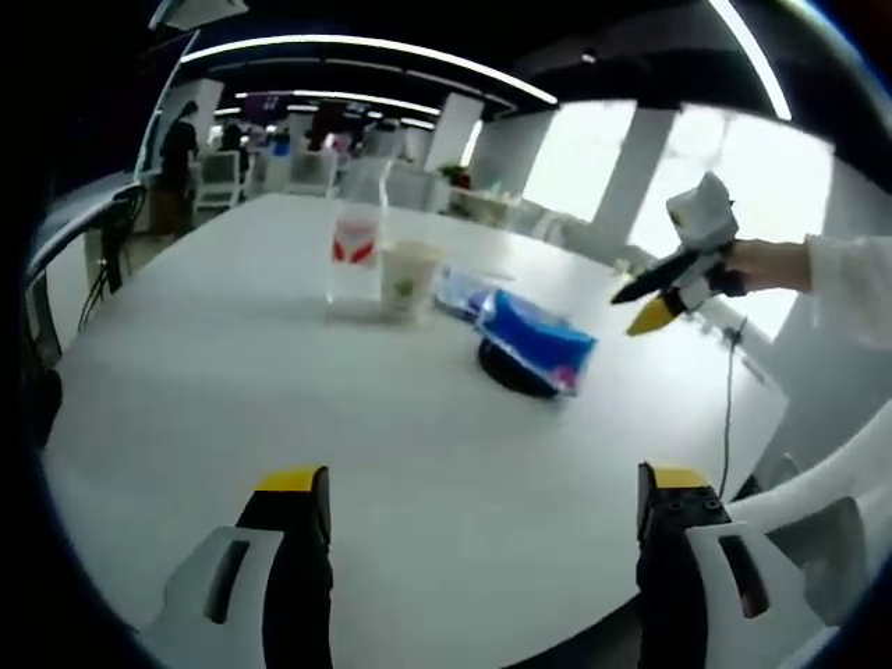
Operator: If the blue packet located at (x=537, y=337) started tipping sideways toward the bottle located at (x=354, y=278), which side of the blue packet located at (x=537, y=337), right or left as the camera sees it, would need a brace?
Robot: left
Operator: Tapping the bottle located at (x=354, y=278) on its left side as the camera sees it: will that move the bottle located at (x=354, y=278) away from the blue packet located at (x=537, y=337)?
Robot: no
